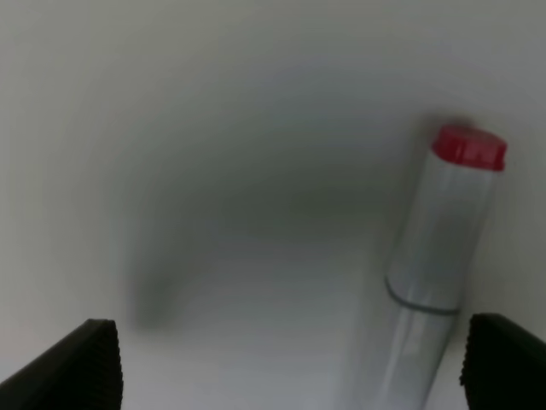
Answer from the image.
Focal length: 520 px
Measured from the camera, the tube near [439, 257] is 10.4 centimetres away.
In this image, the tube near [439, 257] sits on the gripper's right.
